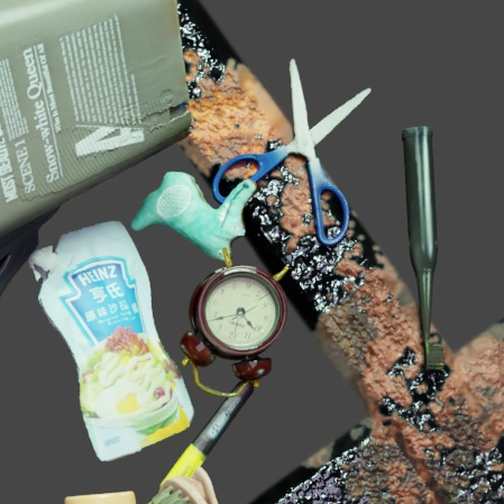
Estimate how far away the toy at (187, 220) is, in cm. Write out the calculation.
Endpoints: (145, 198), (244, 233)
Real size ≈ 9.1 cm
Size in the image = √((244 − 145)² + (233 − 198)²) = 105 px
Focal length ≈ 1030 px
Depth = focal length × real size ÷ size in the image = 1030 × 9.1 ÷ 105 = 89.3 cm
